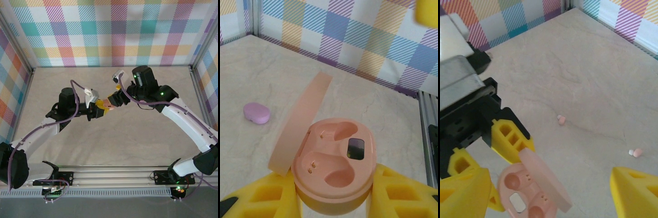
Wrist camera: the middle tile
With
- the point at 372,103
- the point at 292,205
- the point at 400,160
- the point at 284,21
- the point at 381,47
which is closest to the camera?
the point at 292,205

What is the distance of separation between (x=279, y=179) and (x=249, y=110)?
35.5 centimetres

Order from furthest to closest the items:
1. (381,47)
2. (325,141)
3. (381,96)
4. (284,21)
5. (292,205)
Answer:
(284,21), (381,47), (381,96), (325,141), (292,205)

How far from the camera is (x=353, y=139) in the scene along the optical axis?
9.4cm

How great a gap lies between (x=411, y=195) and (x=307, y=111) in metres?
0.050

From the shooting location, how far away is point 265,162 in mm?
337

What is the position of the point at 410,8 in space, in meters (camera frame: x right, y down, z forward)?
(0.265, -0.328, 0.571)

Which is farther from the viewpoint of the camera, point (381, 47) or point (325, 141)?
point (381, 47)

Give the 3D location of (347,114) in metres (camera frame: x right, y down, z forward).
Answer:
(0.053, 0.016, 0.496)

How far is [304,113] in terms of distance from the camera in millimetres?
70

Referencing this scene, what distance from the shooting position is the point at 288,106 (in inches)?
18.32

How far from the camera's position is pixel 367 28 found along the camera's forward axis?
0.646m

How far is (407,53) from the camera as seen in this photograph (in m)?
0.650

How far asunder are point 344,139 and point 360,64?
0.677 meters

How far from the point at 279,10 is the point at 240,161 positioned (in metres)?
0.622

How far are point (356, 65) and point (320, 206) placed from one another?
0.712 m

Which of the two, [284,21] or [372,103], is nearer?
[372,103]

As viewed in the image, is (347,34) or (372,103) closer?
(372,103)

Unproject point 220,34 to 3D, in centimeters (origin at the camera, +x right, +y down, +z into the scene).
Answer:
(-37.9, -26.0, 62.8)

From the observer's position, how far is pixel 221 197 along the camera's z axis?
279 mm

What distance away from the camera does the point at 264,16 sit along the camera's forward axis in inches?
29.23

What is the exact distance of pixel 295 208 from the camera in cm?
6.7
